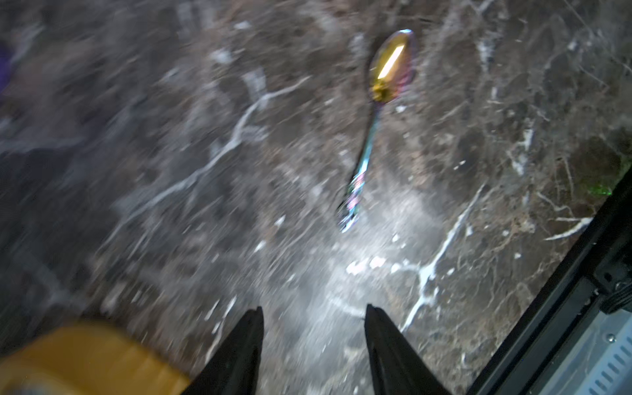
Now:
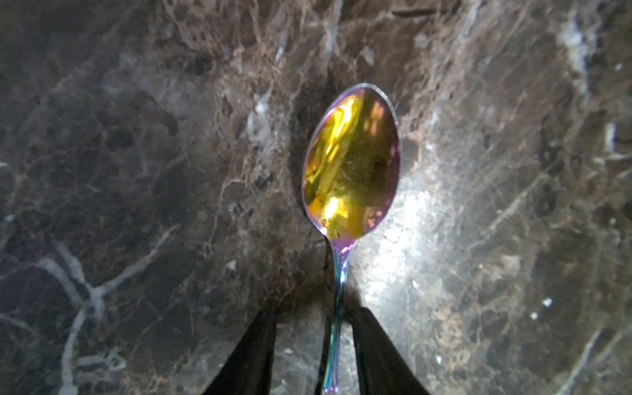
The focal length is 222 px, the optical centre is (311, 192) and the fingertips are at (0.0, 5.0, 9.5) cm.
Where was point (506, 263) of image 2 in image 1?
[446, 137]
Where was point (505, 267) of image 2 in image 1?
[446, 139]
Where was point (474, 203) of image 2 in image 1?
[437, 105]
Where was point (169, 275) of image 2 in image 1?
[299, 98]
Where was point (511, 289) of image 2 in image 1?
[447, 151]
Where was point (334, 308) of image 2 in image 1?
[368, 137]
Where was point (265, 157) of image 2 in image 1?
[355, 58]
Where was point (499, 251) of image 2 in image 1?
[444, 130]
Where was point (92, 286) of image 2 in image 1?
[265, 92]
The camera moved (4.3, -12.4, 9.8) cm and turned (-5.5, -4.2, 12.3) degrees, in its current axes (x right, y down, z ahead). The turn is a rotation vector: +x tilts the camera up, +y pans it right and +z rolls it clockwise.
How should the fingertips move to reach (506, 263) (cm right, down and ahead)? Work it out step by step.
Same point in image 1: (446, 137)
Lens distortion: small
Corrected for the turn = (446, 137) rotated by (5.5, 4.2, -12.3) degrees = (456, 78)
Disparity in y = 78 - 263 = -185 px
Pixels from centre = 78 - 192 = -114 px
Depth = (focal length × move down - pixels from centre × move ahead) / disparity = (222 × (-12.4) - (-114) × 9.8) / (-185) = (-2752.8 - (-1117.2)) / (-185) = -1635.6 / (-185) = 8.8 cm
Right of the camera = (x - centre x) × depth / focal length = (506 - 311) × 8.8 / 222 = 7.7 cm
Down from the camera = (y - centre y) × depth / focal length = (263 - 192) × 8.8 / 222 = 2.8 cm
From the fingertips = (right, down, depth) - fingertips = (7.7, 2.8, 8.8) - (0.0, 5.0, 9.5) = (7.7, -2.2, -0.7) cm
Between the fingers? no
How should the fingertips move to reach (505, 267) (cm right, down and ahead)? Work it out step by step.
Same point in image 1: (446, 139)
Lens distortion: small
Corrected for the turn = (446, 139) rotated by (5.5, 4.2, -12.3) degrees = (456, 81)
Disparity in y = 81 - 267 = -186 px
Pixels from centre = 81 - 192 = -111 px
Depth = (focal length × move down - pixels from centre × move ahead) / disparity = (222 × (-12.4) - (-111) × 9.8) / (-186) = (-2752.8 - (-1087.8)) / (-186) = -1665 / (-186) = 9.0 cm
Right of the camera ≈ 8.0 cm
Down from the camera ≈ 2.9 cm
From the fingertips = (right, down, depth) - fingertips = (8.0, 2.9, 9.0) - (0.0, 5.0, 9.5) = (8.0, -2.1, -0.5) cm
Between the fingers? no
